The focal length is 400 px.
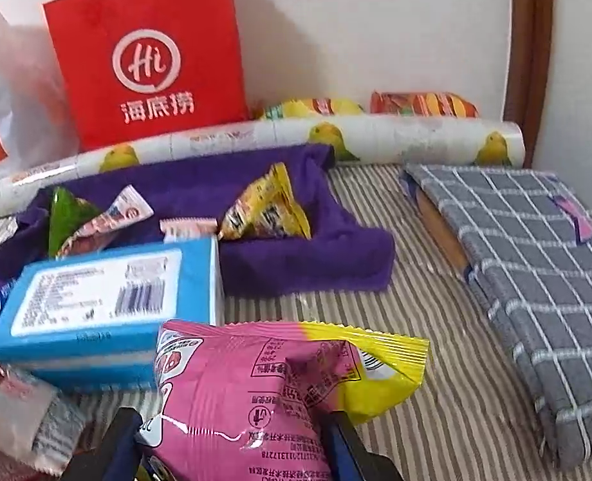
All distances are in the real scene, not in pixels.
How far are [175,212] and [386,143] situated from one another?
26.6cm

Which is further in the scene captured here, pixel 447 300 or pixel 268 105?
pixel 268 105

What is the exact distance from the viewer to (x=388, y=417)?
0.217 metres

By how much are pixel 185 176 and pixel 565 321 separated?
409 millimetres

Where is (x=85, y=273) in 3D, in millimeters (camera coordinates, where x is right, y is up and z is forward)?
(-142, -19, 241)

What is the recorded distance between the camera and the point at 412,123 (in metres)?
0.482

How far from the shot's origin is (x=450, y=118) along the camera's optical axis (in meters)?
0.495

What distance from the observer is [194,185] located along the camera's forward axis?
448mm

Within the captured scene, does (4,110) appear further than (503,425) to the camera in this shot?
Yes

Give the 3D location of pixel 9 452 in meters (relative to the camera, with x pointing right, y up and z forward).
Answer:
(-0.149, -0.106, 0.145)

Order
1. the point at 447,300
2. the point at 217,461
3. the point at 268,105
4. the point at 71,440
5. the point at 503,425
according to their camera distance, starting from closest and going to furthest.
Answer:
the point at 217,461, the point at 71,440, the point at 503,425, the point at 447,300, the point at 268,105

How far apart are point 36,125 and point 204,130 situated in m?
0.234

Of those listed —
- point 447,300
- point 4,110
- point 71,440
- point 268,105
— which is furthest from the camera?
point 268,105

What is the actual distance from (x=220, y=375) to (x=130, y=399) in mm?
167

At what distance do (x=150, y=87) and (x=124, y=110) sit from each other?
48 millimetres

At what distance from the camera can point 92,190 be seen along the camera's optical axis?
1.427 feet

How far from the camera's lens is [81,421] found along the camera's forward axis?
0.596ft

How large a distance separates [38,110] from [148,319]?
1.349 ft

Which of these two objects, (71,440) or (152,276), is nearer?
(71,440)

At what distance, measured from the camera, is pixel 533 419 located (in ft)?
0.685

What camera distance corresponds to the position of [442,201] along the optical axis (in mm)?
350

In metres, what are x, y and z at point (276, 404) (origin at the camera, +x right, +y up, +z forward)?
(-0.004, -0.039, 0.089)

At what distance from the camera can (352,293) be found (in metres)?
0.308
